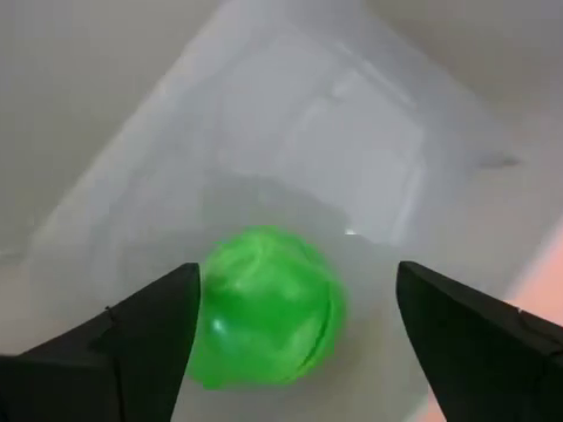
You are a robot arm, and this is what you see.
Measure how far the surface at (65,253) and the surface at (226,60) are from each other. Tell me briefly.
Close to 3.9 inches.
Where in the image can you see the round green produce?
(265,307)
